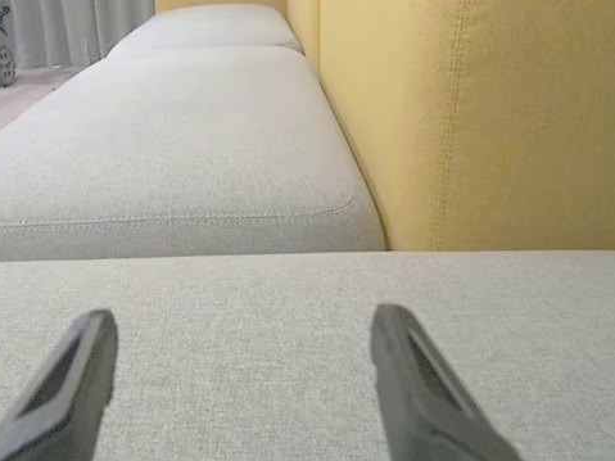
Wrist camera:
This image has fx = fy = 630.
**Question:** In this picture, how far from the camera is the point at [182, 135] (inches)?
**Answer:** 31.5 inches

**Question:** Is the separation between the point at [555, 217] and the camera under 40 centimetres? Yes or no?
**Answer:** no

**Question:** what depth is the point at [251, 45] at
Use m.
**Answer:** 1.597 metres

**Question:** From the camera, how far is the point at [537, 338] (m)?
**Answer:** 0.362 metres

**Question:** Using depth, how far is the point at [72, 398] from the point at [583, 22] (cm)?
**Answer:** 55.9 centimetres

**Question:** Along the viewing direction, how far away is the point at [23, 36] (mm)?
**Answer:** 3588 millimetres

